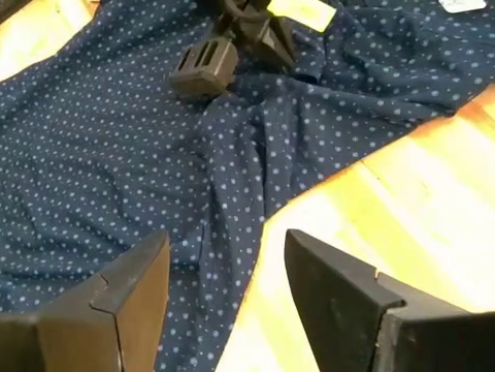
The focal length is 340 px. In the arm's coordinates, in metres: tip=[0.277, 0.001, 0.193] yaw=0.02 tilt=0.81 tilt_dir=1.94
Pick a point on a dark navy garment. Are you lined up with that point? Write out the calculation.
Dark navy garment: at (77, 161)
Spot straight below the gripper: (288, 294)
Offset right in the image ≈ -0.234 m
Offset up in the image ≈ 0.159 m
Image right, in the arm's axes = (cos(yaw), sin(yaw)) = (cos(0.02), sin(0.02)) = (1.000, 0.020)
Image up, in the arm's axes = (-sin(yaw), cos(yaw)) = (-0.020, 1.000)
Move = offset right × image right + offset up × image up = -0.234 × (1.000, 0.020) + 0.159 × (-0.020, 1.000) = (-0.237, 0.154) m
Goal = tip + move = (0.277, 0.001) + (-0.237, 0.154) = (0.040, 0.155) m
Distance to move = √((-0.237)² + 0.154²) = 0.283 m
Lined up (within 0.02 m)? 0.283 ≥ 0.02, so no
